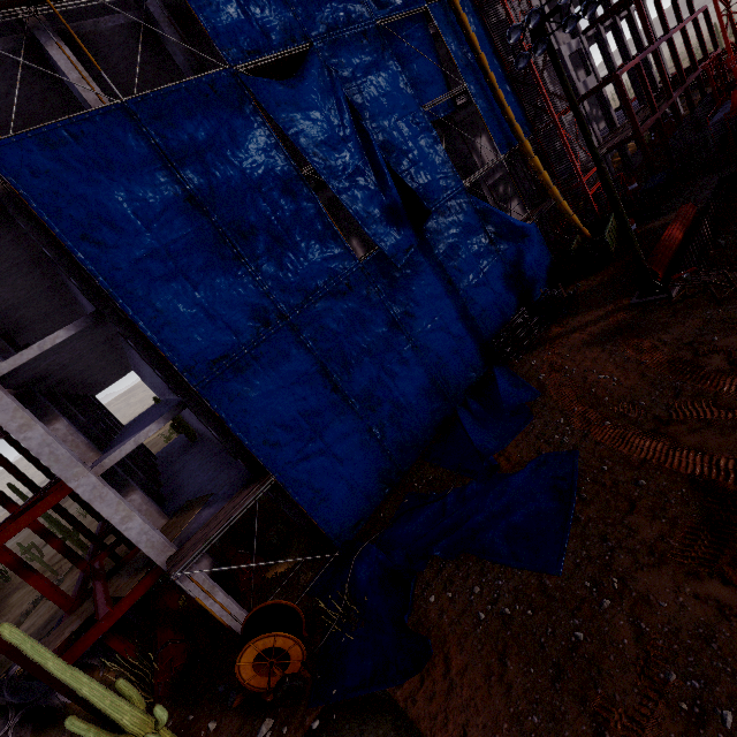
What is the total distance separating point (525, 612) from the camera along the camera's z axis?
834 centimetres

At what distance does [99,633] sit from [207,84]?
1811 cm

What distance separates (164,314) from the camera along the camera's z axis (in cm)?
1130

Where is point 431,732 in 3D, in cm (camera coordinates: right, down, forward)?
(128, 744, 752)

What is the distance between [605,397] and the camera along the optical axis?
12.3 m

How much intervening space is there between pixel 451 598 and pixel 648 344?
35.8ft

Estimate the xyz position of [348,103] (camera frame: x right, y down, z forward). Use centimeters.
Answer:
(-83, -1094, 1519)

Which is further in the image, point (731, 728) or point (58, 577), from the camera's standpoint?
point (58, 577)

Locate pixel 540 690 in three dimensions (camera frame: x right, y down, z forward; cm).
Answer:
(330, 617, 707)

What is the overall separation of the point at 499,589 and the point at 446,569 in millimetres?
1728

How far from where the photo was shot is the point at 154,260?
444 inches

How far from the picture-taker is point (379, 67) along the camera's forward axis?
53.8ft

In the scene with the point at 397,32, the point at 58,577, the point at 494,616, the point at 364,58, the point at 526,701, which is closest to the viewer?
the point at 526,701

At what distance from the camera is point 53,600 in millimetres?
13906

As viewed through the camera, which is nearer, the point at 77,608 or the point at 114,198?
the point at 114,198

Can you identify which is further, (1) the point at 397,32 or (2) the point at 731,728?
(1) the point at 397,32

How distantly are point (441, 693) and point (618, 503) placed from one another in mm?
6040

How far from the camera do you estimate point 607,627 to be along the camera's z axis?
7238 millimetres

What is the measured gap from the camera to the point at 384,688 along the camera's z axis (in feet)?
28.8

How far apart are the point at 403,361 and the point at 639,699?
11.8 meters

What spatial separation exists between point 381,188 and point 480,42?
12.6 metres

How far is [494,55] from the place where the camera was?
20.8 meters

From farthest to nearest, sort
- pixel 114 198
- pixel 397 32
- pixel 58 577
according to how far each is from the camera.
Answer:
pixel 58 577 > pixel 397 32 > pixel 114 198
